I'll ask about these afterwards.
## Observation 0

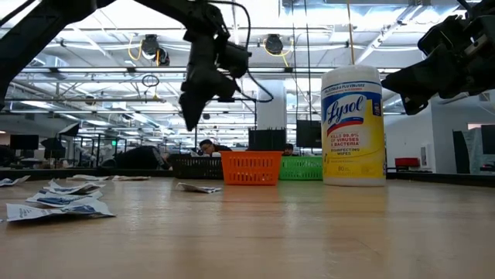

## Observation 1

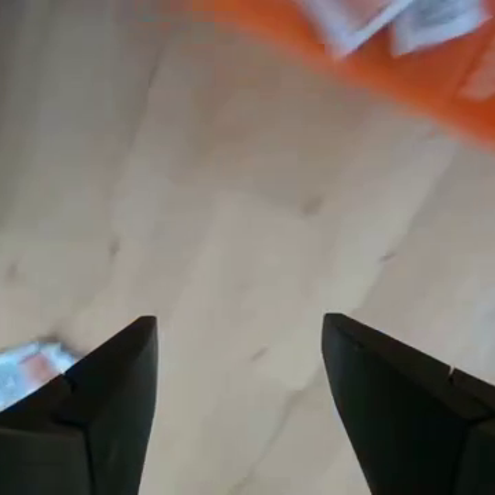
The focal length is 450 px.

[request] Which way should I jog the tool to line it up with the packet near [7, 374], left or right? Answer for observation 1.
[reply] left
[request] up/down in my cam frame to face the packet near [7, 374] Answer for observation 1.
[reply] down
